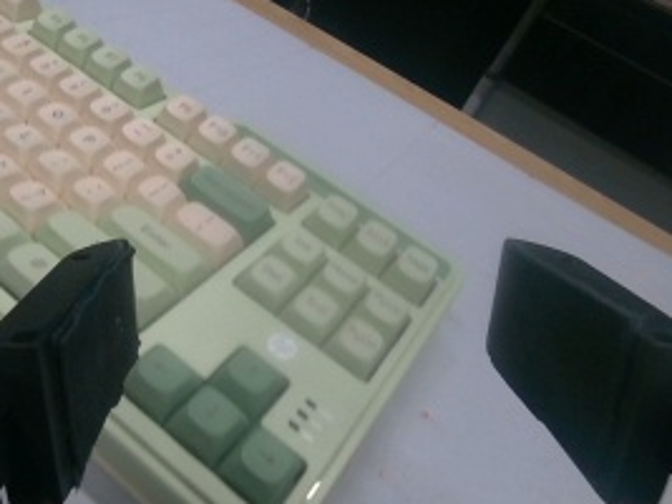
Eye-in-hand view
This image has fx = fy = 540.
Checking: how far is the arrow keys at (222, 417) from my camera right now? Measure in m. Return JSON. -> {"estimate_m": 0.146}
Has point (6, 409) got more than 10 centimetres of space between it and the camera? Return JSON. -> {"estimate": false}
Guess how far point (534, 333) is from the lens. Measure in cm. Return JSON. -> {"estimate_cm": 9.1}
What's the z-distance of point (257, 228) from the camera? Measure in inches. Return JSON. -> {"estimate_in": 8.2}
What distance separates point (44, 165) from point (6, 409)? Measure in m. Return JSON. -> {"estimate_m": 0.150}
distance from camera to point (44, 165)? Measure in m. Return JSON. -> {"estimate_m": 0.186}
